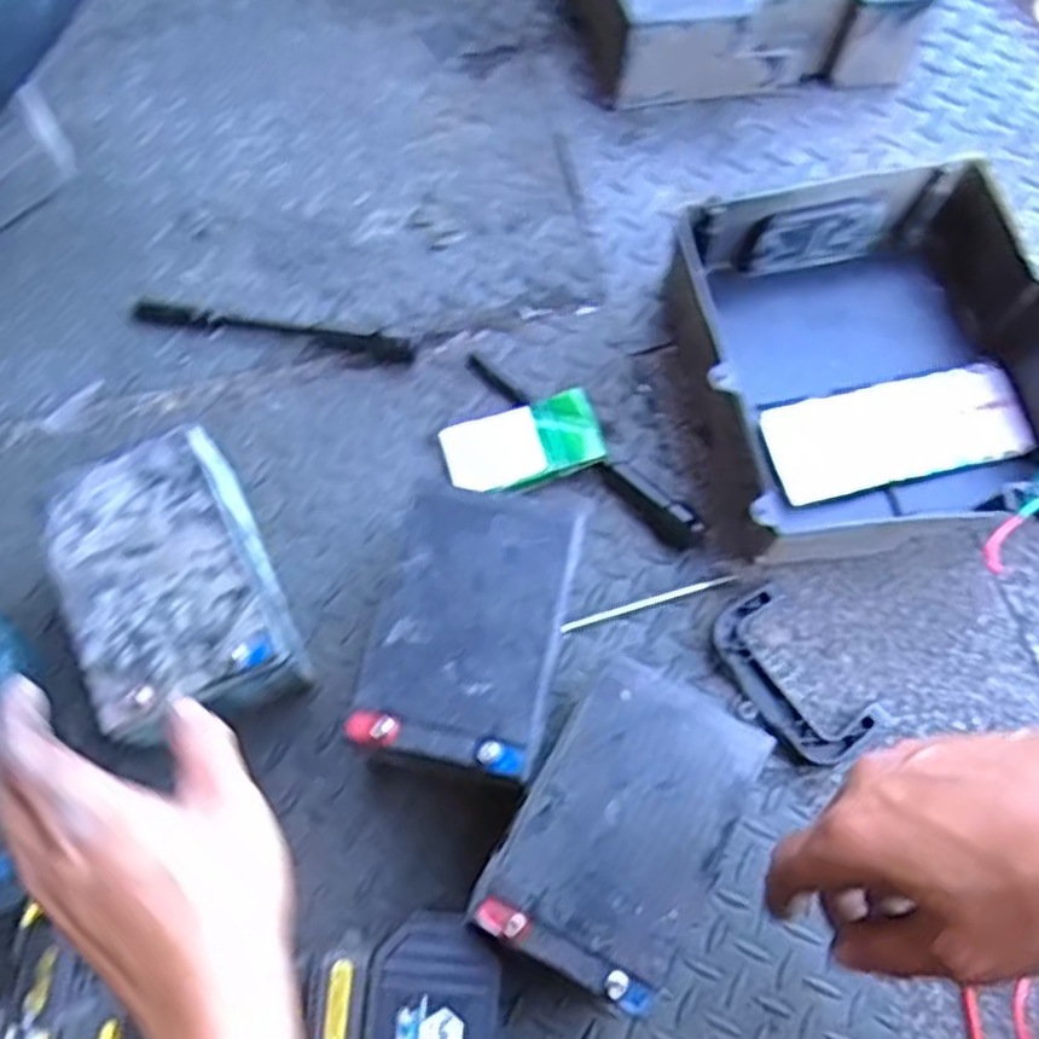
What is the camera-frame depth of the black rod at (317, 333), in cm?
68.1
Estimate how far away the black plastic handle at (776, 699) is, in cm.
60.5
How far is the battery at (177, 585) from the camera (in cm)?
56.8
